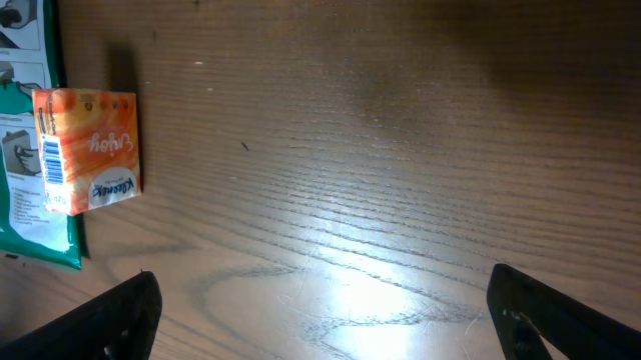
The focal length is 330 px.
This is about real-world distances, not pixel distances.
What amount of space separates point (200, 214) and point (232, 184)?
37 millimetres

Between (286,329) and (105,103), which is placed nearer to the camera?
(105,103)

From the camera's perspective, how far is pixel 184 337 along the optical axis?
10.22 inches

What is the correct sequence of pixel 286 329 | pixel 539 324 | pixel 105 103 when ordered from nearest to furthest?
pixel 539 324 < pixel 105 103 < pixel 286 329

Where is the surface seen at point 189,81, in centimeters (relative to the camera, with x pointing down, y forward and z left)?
(-6.3, 20.9, 8.3)

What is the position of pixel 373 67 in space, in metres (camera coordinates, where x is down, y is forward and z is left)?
(-0.059, 0.172, -0.030)

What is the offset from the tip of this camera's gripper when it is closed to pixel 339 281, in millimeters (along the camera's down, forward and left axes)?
(30, 110, -14)

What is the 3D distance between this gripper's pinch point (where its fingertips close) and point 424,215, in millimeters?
105

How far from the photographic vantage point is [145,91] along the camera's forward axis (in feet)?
0.727

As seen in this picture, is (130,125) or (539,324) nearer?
(539,324)

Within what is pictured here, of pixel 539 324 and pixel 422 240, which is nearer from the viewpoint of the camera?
pixel 539 324

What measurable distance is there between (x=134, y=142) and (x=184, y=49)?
7.4 cm

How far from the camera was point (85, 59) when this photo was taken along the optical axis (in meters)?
0.233

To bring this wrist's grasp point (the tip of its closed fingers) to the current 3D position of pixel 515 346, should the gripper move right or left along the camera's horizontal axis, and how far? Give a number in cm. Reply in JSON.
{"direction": "right", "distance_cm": 5.1}

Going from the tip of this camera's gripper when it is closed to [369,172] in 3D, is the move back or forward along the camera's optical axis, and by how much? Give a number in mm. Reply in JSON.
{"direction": "forward", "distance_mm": 90}

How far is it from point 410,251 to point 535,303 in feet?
0.370

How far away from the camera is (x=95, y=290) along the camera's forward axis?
0.283 m

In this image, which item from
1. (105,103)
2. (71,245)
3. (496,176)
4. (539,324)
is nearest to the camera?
(539,324)

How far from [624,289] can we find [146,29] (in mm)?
307

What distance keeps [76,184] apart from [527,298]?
0.228 meters

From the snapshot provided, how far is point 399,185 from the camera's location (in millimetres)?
181

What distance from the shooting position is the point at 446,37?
0.159 m

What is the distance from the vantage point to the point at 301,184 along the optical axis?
19.9 cm

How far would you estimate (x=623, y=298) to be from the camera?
0.157 metres

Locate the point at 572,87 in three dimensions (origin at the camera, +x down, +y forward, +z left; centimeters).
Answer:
(-4.2, 14.7, -11.6)

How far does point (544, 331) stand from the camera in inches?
2.84

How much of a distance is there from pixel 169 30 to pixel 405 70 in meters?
0.150
